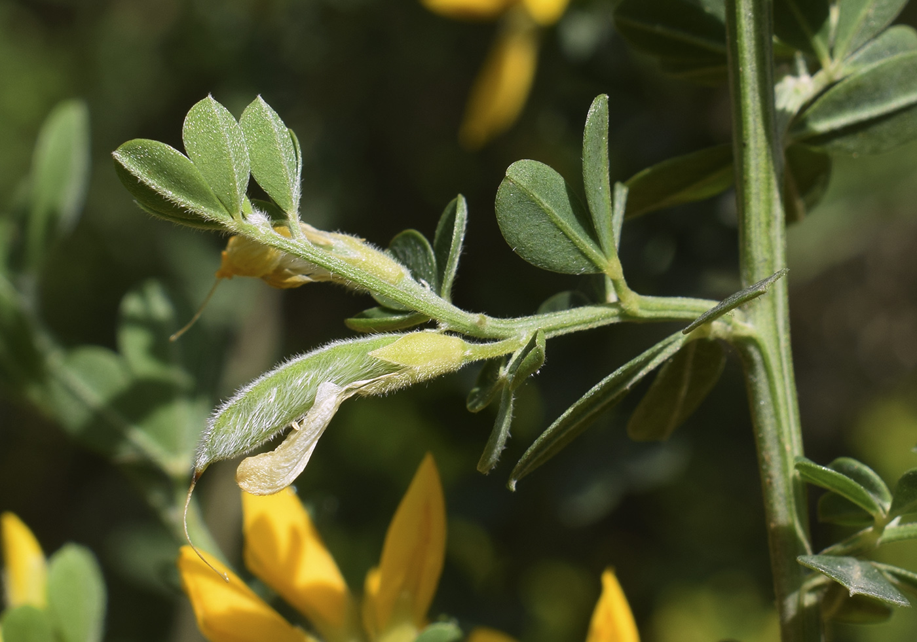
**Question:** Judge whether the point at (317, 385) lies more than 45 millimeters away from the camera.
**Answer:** Yes

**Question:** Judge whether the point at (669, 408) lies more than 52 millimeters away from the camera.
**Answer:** Yes

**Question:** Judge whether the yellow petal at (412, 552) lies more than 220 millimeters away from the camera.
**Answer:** No

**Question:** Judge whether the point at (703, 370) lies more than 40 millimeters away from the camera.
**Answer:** Yes

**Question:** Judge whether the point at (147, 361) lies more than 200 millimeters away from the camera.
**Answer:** No

